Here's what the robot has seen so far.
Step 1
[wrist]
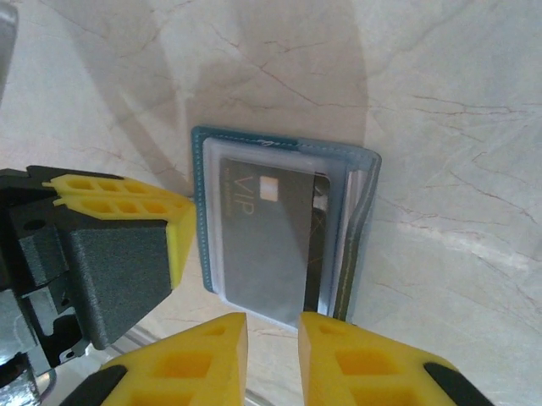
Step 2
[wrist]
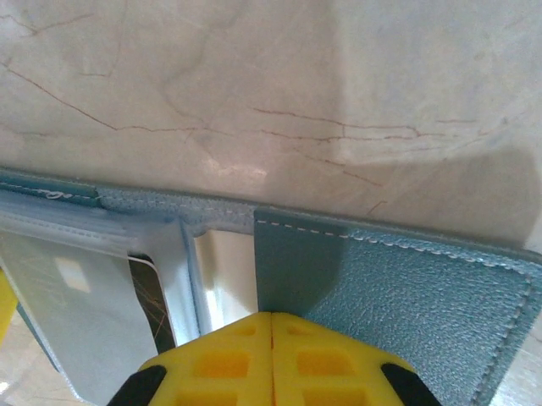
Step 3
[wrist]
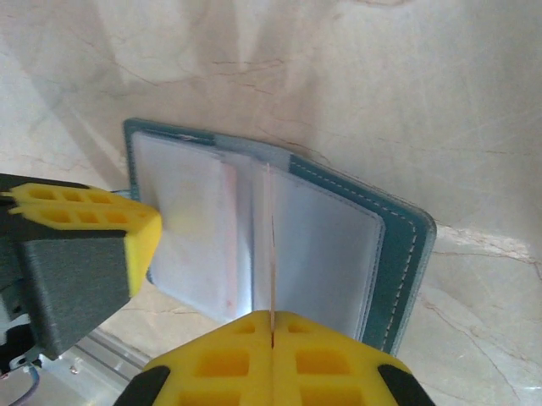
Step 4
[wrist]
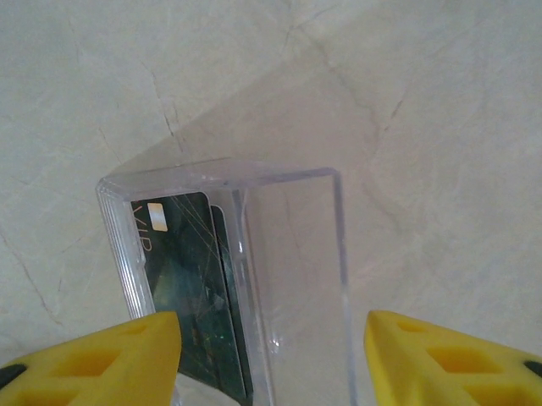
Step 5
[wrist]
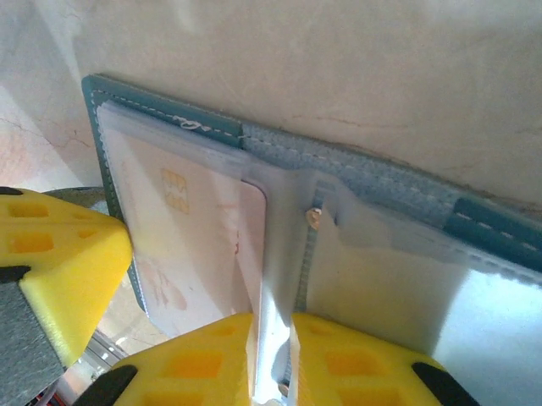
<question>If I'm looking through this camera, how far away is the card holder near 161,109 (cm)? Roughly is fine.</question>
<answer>The z-distance from the camera to the card holder near 161,109 is 8 centimeters.</answer>
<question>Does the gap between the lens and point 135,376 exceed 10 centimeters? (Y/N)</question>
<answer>N</answer>
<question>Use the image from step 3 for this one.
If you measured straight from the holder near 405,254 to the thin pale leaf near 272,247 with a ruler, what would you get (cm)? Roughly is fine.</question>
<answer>The direct distance between the holder near 405,254 and the thin pale leaf near 272,247 works out to 5 centimeters.</answer>
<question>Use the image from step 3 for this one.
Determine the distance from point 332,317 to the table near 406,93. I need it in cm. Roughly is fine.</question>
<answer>In the real scene, point 332,317 and the table near 406,93 are separated by 9 centimeters, point to point.</answer>
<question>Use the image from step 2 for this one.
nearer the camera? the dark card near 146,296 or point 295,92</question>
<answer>Of the dark card near 146,296 and point 295,92, nearest the camera position is point 295,92.</answer>
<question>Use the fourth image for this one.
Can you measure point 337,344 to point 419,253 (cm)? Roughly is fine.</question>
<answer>distance from point 337,344 to point 419,253 is roughly 7 centimeters</answer>
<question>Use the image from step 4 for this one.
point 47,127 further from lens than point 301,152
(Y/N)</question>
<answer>N</answer>
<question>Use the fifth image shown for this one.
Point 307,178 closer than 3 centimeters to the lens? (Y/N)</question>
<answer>N</answer>
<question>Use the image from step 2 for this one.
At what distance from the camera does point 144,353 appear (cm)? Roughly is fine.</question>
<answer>The estimated depth of point 144,353 from the camera is 10 centimeters.</answer>
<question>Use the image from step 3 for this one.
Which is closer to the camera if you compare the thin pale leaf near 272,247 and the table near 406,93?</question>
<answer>Between the thin pale leaf near 272,247 and the table near 406,93, the one more in the foreground is the table.</answer>
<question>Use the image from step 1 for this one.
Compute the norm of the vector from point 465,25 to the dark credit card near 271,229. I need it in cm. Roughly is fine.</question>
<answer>The distance of point 465,25 from the dark credit card near 271,229 is about 11 centimeters.</answer>
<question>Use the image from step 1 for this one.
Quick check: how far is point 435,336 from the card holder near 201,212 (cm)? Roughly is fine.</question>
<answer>The distance separating point 435,336 and the card holder near 201,212 is roughly 13 centimeters.</answer>
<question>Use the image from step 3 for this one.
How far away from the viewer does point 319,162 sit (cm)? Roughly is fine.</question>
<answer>The image puts point 319,162 at a depth of 13 centimeters.</answer>
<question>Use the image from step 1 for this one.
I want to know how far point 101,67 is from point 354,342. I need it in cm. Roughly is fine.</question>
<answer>The direct distance between point 101,67 and point 354,342 works out to 19 centimeters.</answer>
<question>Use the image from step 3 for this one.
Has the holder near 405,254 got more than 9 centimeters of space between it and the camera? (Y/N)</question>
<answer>Y</answer>
